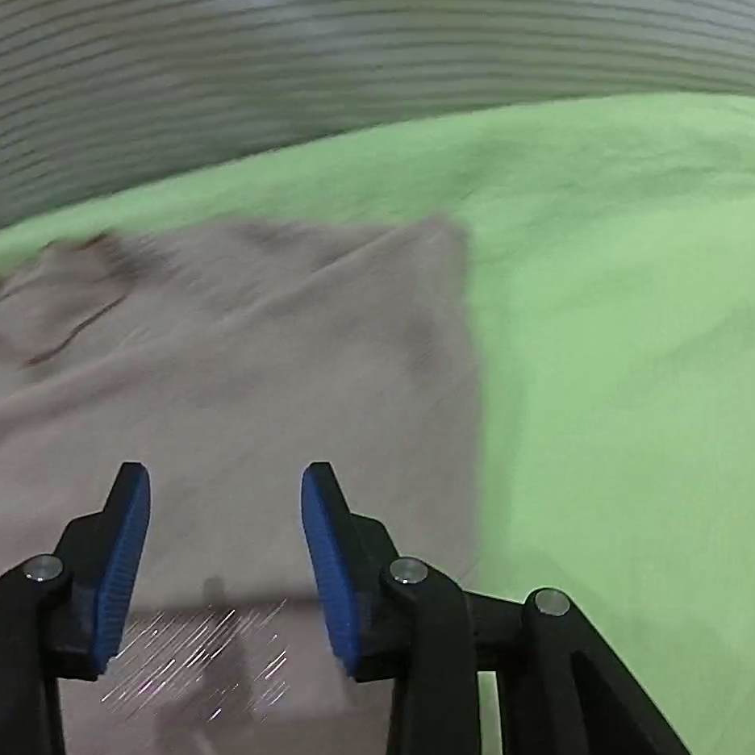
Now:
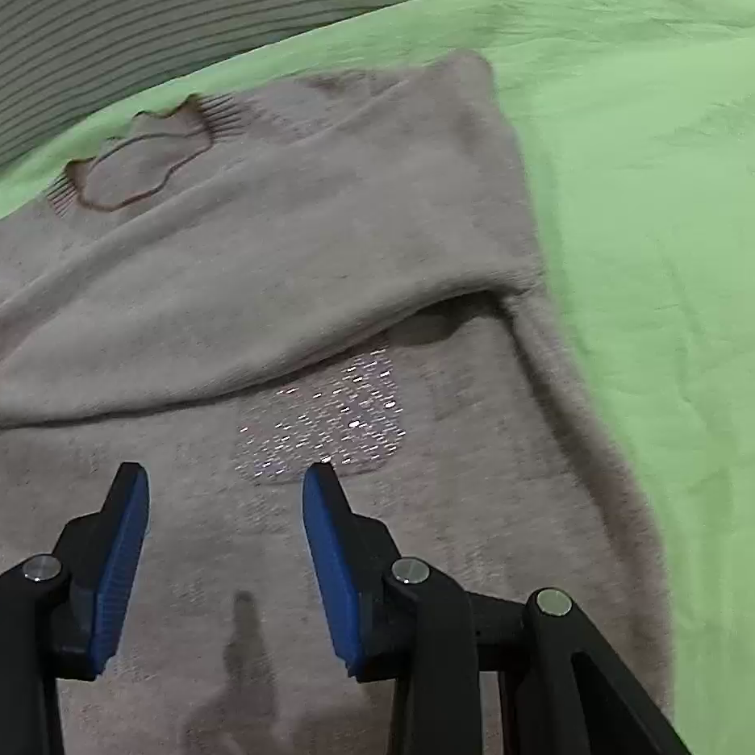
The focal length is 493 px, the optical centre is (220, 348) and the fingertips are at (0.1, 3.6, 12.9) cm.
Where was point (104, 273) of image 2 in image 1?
[0, 441]
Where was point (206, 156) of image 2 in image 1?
[117, 314]
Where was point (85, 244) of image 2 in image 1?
out of view
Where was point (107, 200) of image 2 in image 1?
[9, 349]
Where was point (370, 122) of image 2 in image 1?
[309, 302]
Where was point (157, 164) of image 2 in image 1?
[63, 315]
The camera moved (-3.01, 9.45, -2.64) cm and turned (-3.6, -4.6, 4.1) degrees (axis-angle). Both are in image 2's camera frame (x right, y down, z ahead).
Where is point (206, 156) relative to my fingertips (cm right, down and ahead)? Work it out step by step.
In image 1: (117, 314)
Lens distortion: too large to triangulate
Depth by eye ≈ 31.9 cm
Right of the camera ≈ -1.0 cm
Down from the camera ≈ -13.1 cm
Offset = (right, down, depth) − fingertips = (-1.0, -13.1, 31.9) − (0.1, 3.6, 12.9) = (-1.1, -16.7, 19.0) cm
Would the fingertips close on that exact spot? no
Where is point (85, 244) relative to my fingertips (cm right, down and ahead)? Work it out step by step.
In image 1: out of view, so can't triangulate
Depth by eye ≈ 34.1 cm
Right of the camera ≈ -9.8 cm
Down from the camera ≈ -7.5 cm
Offset = (right, down, depth) − fingertips = (-9.8, -7.5, 34.1) − (0.1, 3.6, 12.9) = (-9.9, -11.1, 21.2) cm
Would the fingertips close on that exact spot? no
